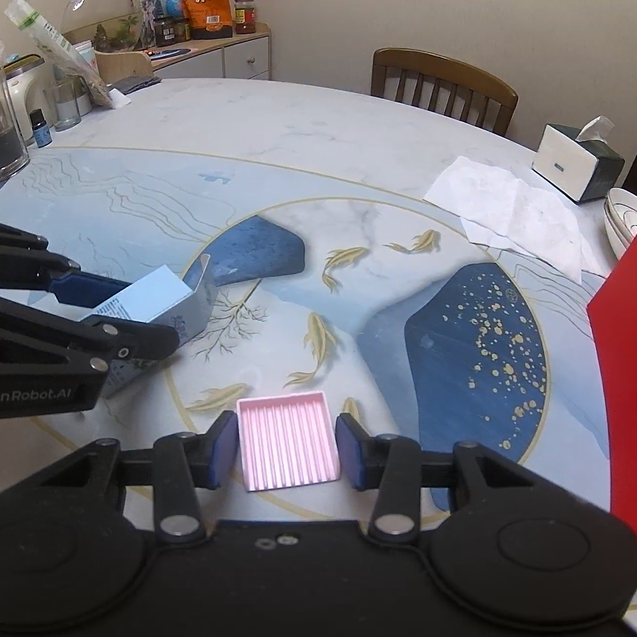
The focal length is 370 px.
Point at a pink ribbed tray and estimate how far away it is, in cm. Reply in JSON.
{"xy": [286, 434], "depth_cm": 15.5}
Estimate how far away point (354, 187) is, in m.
0.303
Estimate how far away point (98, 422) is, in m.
0.170
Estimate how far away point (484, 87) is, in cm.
75.2
